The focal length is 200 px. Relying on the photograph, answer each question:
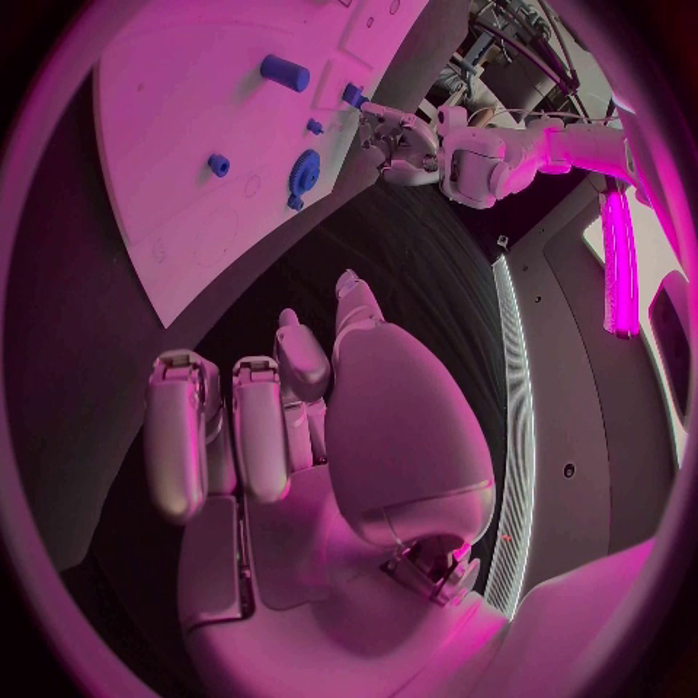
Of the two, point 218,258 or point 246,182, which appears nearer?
point 246,182

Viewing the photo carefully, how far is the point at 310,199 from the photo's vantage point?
1.116ft

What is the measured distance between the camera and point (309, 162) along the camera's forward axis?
0.748ft

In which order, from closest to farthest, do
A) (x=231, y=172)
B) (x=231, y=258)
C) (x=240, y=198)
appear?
(x=231, y=172)
(x=240, y=198)
(x=231, y=258)

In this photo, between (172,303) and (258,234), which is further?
(258,234)

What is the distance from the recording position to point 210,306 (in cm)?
25.8

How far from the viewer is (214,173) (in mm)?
123

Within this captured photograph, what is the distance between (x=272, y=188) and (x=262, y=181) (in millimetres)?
28

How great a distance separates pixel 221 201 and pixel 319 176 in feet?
0.693

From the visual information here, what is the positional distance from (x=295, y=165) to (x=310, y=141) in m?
0.034

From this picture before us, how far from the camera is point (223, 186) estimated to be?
14.4cm

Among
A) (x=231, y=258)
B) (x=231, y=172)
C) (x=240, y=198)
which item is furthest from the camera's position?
(x=231, y=258)

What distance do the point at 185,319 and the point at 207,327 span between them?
6.7 centimetres

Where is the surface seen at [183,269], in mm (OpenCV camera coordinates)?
(-171, -67, 163)

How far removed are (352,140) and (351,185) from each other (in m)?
0.201

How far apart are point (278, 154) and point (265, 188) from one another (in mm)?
38

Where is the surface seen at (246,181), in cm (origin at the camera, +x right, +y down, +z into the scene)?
(-10.5, -14.5, 16.8)

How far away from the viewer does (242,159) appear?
0.141 metres

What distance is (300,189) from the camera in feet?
0.836

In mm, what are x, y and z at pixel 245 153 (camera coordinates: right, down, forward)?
(-95, -151, 139)

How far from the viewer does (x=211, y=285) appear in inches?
9.12

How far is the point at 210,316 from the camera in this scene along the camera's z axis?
274mm

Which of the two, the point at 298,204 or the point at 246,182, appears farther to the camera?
the point at 298,204
